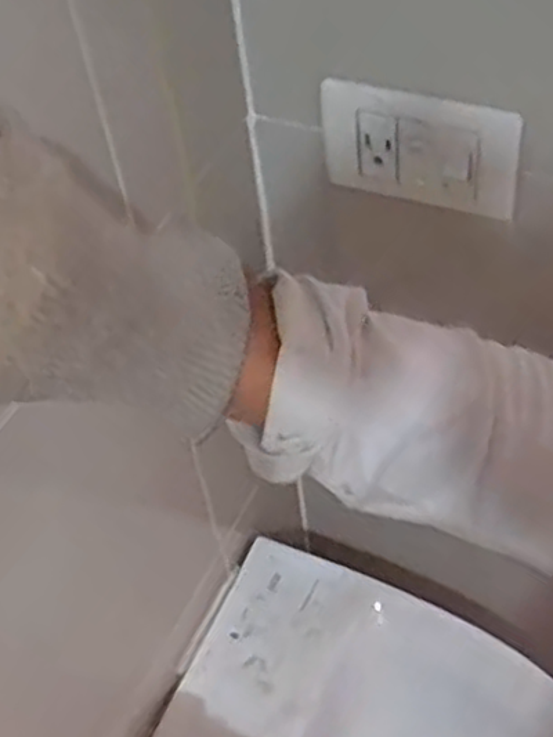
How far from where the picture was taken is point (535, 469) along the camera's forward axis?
0.342 meters

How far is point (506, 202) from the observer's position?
51.0cm

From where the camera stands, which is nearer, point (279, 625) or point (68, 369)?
point (68, 369)

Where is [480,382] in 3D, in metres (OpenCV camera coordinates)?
(0.076, 0.005, 0.337)

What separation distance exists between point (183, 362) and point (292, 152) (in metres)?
0.301

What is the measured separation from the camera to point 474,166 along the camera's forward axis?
0.500 m

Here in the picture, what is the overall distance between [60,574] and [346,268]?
30.8 centimetres

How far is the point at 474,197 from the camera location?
0.516m

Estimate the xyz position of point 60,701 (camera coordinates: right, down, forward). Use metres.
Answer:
(-0.147, 0.230, 0.653)

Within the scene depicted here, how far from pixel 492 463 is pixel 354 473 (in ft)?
0.178

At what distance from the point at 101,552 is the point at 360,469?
1.403 feet

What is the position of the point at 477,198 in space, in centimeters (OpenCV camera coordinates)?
(11.5, -9.7, 51.6)

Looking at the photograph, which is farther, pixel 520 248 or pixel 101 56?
pixel 520 248

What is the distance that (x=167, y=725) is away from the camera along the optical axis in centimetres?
67.2

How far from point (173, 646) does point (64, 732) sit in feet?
0.324

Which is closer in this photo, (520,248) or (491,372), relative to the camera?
(491,372)

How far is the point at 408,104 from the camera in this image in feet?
1.630

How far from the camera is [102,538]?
718 mm

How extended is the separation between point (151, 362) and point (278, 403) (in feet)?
0.152

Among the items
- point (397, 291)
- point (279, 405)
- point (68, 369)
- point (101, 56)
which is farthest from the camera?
point (397, 291)

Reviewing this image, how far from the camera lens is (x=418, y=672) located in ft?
2.287

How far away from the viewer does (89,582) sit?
70.0cm

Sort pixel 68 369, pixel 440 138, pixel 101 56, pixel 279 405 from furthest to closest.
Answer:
pixel 440 138 → pixel 101 56 → pixel 279 405 → pixel 68 369
